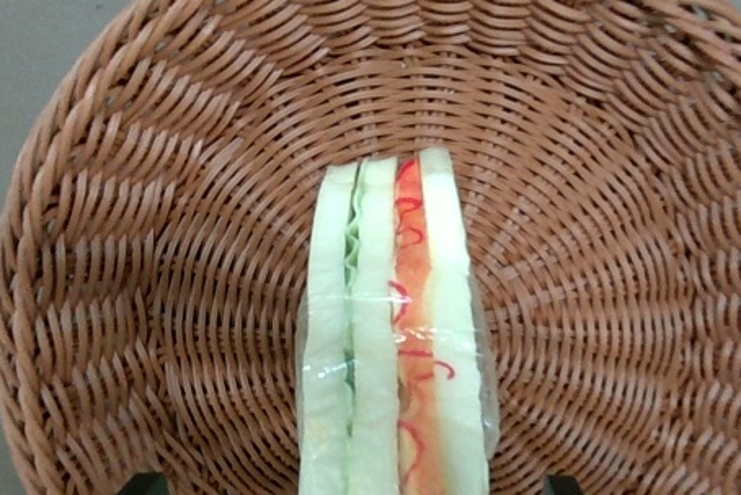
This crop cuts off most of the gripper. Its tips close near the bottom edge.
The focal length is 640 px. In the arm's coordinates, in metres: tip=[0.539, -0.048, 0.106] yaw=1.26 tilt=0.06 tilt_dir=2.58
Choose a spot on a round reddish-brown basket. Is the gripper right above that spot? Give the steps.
Round reddish-brown basket: at (665, 293)
Where the gripper would land: (360, 485)
Gap right in the picture ≈ 0.117 m
Gap up in the picture ≈ 0.038 m
Picture right, in the arm's axes = (cos(yaw), sin(yaw)) = (cos(1.26), sin(1.26)) = (0.306, 0.952)
Picture up, in the arm's axes = (-sin(yaw), cos(yaw)) = (-0.952, 0.306)
Move = gap right × picture right + gap up × picture up = 0.117 × (0.306, 0.952) + 0.038 × (-0.952, 0.306) = (0.000, 0.123) m
Target = tip + move = (0.539, -0.048) + (0.000, 0.123) = (0.539, 0.075) m
Distance to move = √(0.000² + 0.123²) = 0.123 m
Lined up (within 0.02 m)? 0.123 ≥ 0.02, so no
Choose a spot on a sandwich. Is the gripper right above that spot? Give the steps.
Sandwich: at (390, 423)
Where the gripper would land: (360, 485)
Gap right in the picture ≈ 0.008 m
Gap up in the picture ≈ 0.015 m
Picture right, in the arm's axes = (cos(yaw), sin(yaw)) = (cos(1.26), sin(1.26)) = (0.306, 0.952)
Picture up, in the arm's axes = (-sin(yaw), cos(yaw)) = (-0.952, 0.306)
Move = gap right × picture right + gap up × picture up = 0.008 × (0.306, 0.952) + 0.015 × (-0.952, 0.306) = (-0.012, 0.012) m
Target = tip + move = (0.539, -0.048) + (-0.012, 0.012) = (0.527, -0.036) m
Distance to move = √((-0.012)² + 0.012²) = 0.017 m
Lined up (within 0.02 m)? 0.017 < 0.02, so yes
